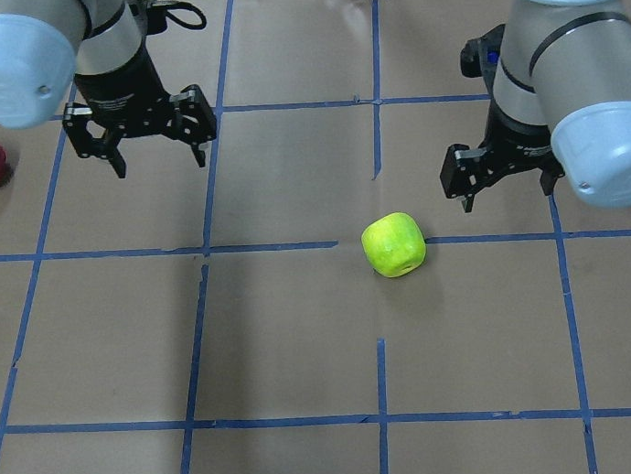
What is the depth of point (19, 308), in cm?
87.1
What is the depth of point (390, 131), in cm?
95.6
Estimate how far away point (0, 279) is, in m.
0.896
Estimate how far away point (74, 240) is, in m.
0.910
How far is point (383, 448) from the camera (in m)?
0.772
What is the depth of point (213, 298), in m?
0.864
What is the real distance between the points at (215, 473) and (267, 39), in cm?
67.3
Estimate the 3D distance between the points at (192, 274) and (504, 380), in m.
0.437
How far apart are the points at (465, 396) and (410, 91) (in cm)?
47.4
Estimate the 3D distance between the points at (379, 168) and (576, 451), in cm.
46.1
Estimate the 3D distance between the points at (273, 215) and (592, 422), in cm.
49.8
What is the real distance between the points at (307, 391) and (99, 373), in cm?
27.5
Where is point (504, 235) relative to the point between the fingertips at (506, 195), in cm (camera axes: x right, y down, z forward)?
3.3, 4.1, 16.0
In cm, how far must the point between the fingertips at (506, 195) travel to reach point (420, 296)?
19.9
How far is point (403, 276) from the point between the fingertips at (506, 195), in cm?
20.4
